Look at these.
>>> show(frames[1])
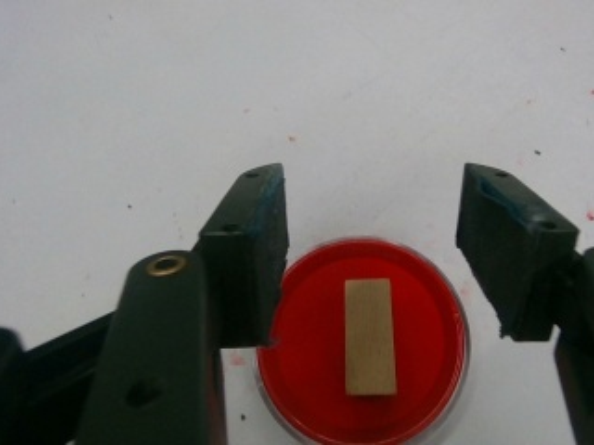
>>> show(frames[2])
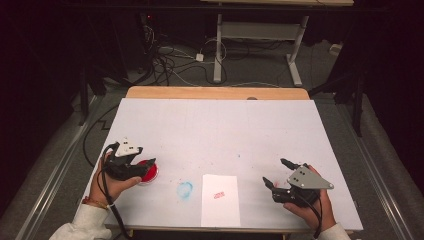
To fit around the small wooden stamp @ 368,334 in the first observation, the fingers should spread 1.4 centimeters.
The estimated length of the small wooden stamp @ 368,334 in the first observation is 3.5 centimeters.
